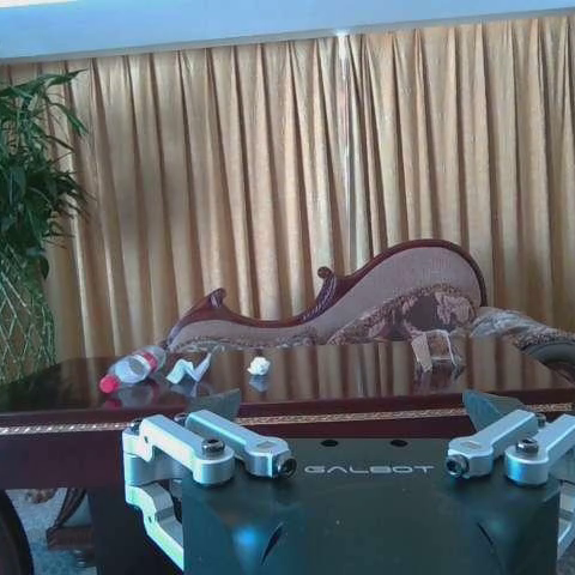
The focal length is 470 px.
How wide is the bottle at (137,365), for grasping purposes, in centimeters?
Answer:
About 6.1 centimeters across.
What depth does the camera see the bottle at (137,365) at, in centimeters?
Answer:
Somewhere near 99.0 centimeters.
